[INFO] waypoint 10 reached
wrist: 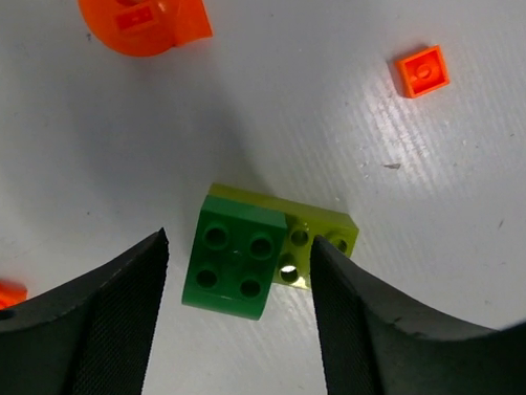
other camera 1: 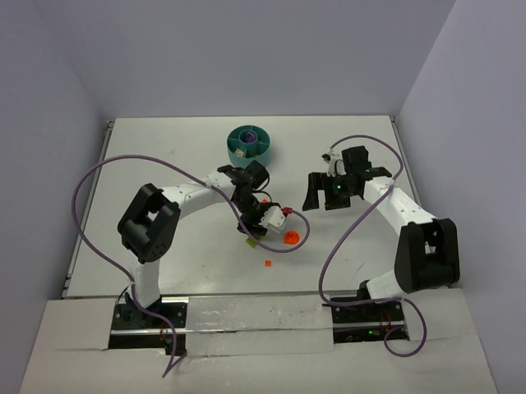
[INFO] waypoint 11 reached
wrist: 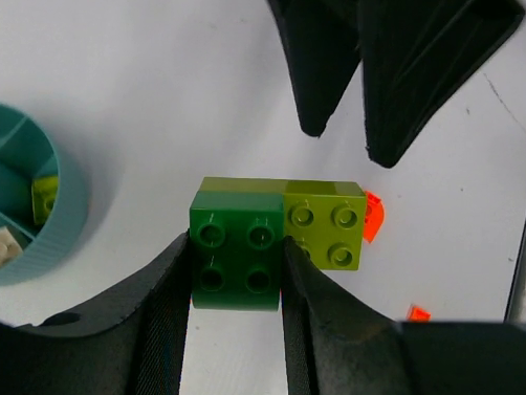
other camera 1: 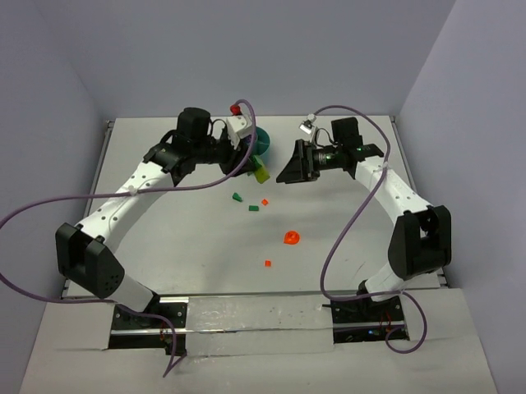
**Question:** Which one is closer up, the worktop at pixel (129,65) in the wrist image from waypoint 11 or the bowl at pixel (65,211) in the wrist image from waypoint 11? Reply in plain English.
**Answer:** The bowl is in front.

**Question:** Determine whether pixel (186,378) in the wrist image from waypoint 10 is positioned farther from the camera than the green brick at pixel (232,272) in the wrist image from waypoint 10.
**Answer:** yes

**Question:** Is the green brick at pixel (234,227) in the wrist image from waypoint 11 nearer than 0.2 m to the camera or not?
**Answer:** yes

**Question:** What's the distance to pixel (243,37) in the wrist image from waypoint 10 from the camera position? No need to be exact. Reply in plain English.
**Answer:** Approximately 0.16 m.

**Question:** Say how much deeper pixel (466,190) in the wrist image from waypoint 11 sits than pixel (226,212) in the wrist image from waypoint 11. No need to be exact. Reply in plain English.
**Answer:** Roughly 0.31 m farther from the camera.

